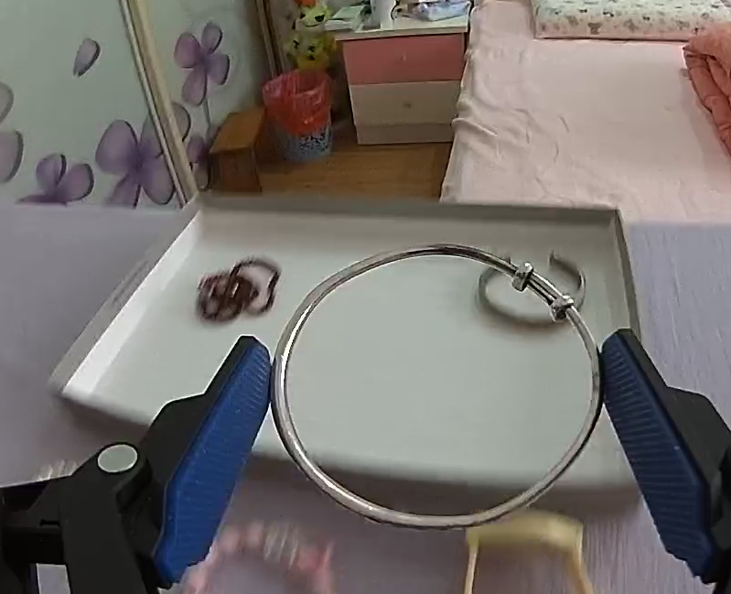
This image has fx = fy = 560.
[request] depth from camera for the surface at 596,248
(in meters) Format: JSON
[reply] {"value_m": 0.35}
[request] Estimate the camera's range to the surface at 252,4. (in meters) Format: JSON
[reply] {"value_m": 2.01}
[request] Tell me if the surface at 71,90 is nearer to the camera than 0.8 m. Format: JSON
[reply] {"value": false}
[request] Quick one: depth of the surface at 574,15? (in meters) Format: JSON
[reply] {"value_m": 1.44}
